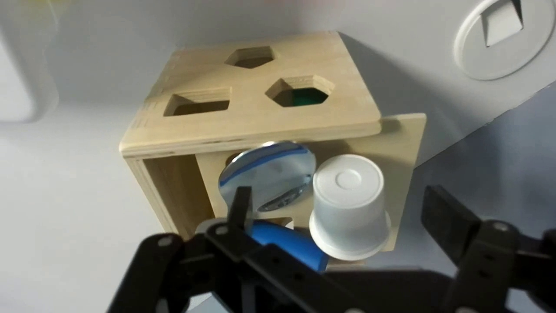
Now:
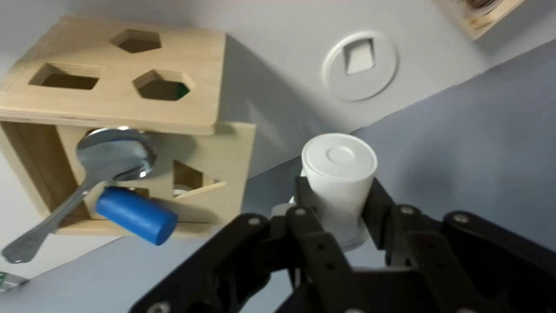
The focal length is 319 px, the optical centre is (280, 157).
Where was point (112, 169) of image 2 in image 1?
[263, 197]
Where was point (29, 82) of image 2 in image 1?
[164, 114]
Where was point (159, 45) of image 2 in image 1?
[272, 58]
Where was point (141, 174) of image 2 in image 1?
[296, 198]
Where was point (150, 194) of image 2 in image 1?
[294, 224]
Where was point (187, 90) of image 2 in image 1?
[324, 93]
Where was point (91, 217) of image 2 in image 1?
hidden
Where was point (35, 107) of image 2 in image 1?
[177, 136]
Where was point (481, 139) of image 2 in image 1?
out of view
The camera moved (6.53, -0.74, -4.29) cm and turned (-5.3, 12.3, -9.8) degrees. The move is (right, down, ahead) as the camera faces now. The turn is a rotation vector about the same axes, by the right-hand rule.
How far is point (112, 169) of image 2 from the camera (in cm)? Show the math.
Same point in image 1: (263, 197)
Lens distortion: small
With the camera's turn undone = (263, 197) rotated by (5.3, -12.3, 9.8) degrees = (189, 159)
Disparity in x = 189 − 112 = 77 px
Pixels from centre = 189 − 280 = -91 px
Depth = (focal length × move right − pixels from centre × move ahead) ÷ disparity = (319 × 6.53 − (-91) × (-4.29)) ÷ 77 = (2083.07 − 390.39) ÷ 77 = 1692.68 ÷ 77 = 22.0 cm
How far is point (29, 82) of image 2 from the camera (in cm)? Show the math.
Same point in image 1: (164, 114)
Lens distortion: small
With the camera's turn undone = (164, 114) rotated by (5.3, -12.3, 9.8) degrees = (89, 49)
Disparity in x = 89 − 29 = 60 px
Pixels from centre = 89 − 280 = -191 px
Depth = (focal length × move right − pixels from centre × move ahead) ÷ disparity = (319 × 6.53 − (-191) × (-4.29)) ÷ 60 = (2083.07 − 819.39) ÷ 60 = 1263.68 ÷ 60 = 21.1 cm
